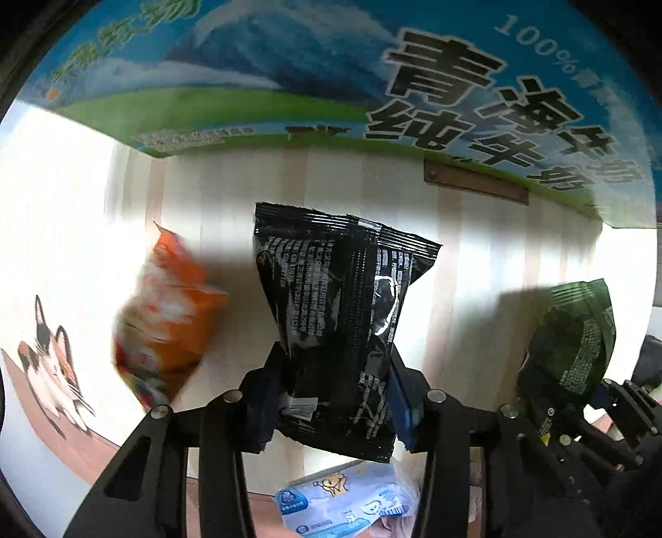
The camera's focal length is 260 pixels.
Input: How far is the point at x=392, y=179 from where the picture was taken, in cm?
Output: About 9.9 centimetres.
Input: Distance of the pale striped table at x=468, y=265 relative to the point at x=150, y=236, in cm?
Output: roughly 15.2 centimetres
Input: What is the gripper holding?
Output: It is holding a shiny black packet with pale printed text.
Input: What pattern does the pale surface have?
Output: Stripes
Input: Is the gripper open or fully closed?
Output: The gripper is partly open, with a gap between its jaws.
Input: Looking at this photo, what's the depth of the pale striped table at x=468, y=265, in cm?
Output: Somewhere near 10.4 centimetres.
